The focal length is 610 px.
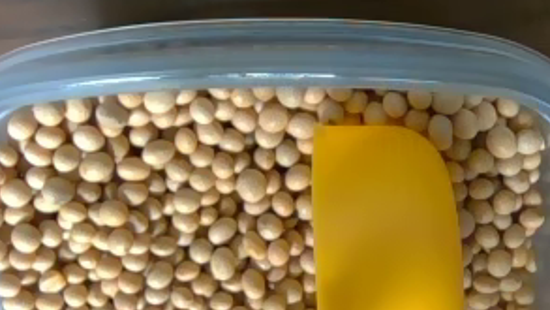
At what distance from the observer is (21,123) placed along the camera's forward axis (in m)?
0.140

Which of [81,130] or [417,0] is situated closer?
[81,130]

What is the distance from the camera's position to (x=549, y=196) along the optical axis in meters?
0.141

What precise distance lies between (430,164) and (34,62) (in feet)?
0.283

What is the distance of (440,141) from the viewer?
0.456ft

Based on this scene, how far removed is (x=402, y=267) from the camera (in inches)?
5.11

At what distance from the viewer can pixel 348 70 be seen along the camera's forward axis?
12.1 cm

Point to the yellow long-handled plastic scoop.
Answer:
(387, 254)

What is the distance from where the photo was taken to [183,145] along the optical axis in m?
0.147

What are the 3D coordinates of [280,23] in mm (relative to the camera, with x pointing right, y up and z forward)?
(2, 27, 125)

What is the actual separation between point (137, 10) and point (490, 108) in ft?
0.365

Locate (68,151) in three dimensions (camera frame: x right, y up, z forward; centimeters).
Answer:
(-4.6, 0.1, 14.5)

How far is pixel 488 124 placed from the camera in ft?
0.447

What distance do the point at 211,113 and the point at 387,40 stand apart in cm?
4.5

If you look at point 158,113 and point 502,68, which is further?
point 158,113

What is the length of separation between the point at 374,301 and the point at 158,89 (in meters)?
0.063

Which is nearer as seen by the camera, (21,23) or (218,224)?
(218,224)

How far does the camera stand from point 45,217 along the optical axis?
152mm
